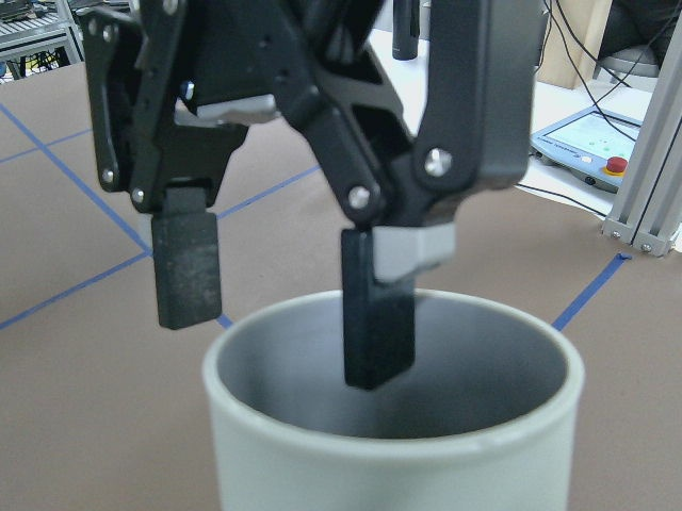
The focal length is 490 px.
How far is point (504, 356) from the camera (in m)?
0.152
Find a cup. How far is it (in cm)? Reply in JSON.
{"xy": [321, 448], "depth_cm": 9.9}
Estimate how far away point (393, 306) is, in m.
0.137
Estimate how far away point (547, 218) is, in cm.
58.6
